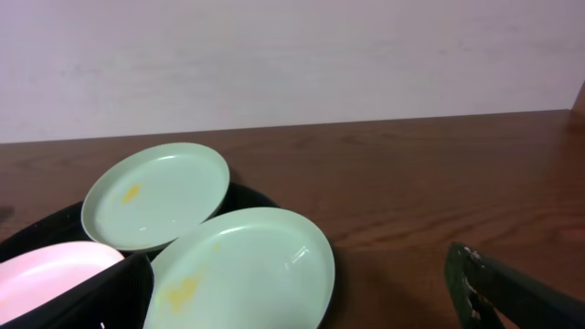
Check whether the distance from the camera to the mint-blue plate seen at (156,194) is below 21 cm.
No.
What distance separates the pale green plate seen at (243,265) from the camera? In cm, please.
~29.6 cm.
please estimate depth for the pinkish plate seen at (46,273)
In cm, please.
~30.4 cm.
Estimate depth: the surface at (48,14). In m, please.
~0.506 m.
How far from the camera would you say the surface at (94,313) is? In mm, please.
~69 mm.
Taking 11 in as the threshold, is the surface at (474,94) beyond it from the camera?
Yes.
